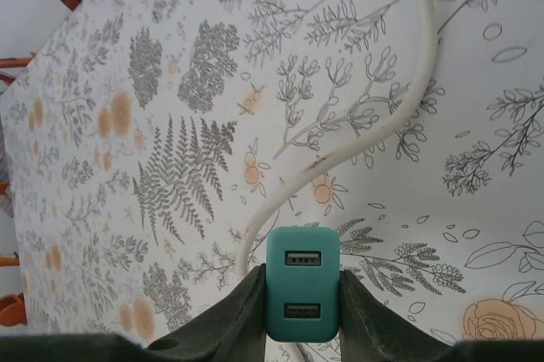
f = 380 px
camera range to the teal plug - 130 mm.
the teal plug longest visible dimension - 39 mm.
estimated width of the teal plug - 24 mm.
